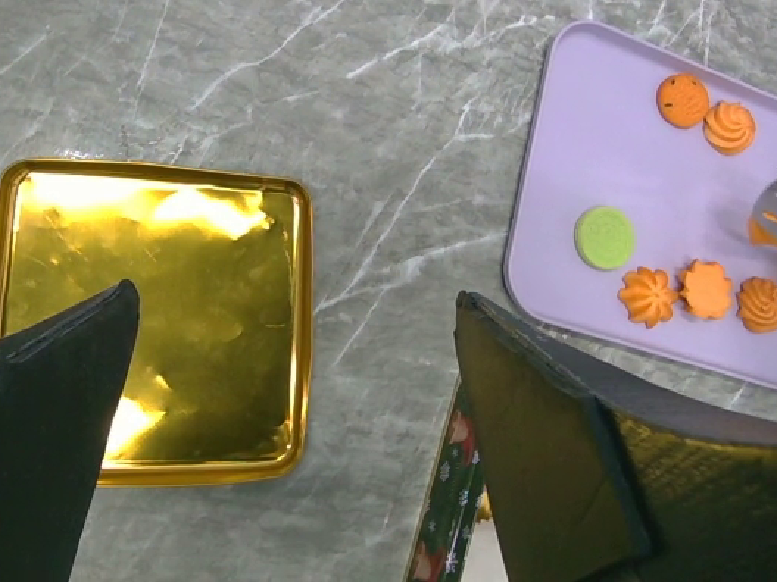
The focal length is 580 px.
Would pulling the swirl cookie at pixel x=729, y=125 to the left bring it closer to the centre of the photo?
yes
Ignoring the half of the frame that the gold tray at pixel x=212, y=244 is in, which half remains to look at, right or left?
right
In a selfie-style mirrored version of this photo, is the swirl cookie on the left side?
yes
